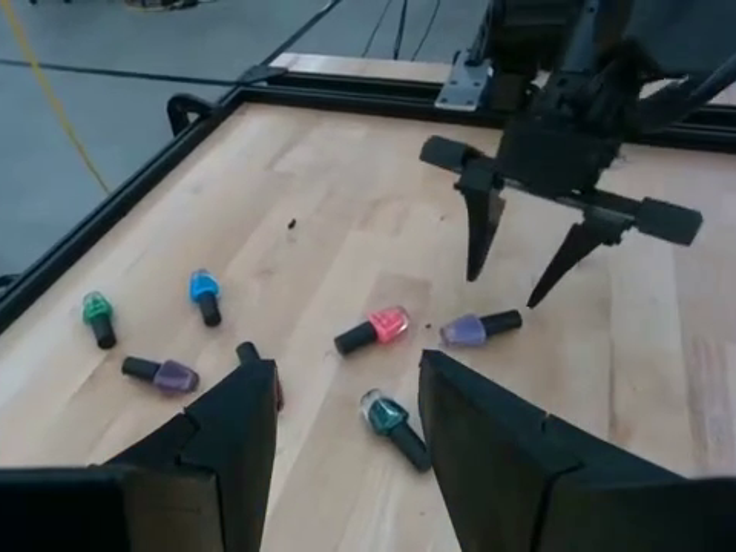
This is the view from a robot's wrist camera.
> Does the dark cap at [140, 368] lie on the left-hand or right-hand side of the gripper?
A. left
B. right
A. left
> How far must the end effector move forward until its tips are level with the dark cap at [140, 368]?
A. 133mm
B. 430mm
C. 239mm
C. 239mm
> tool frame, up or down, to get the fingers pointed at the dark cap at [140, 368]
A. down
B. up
A. down
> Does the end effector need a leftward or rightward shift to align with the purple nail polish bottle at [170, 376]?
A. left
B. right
A. left
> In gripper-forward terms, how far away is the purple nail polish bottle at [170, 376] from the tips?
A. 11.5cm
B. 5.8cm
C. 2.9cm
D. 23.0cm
D. 23.0cm
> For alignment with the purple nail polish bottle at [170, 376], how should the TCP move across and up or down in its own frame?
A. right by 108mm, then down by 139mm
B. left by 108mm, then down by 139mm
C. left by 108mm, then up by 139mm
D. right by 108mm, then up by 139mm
B. left by 108mm, then down by 139mm
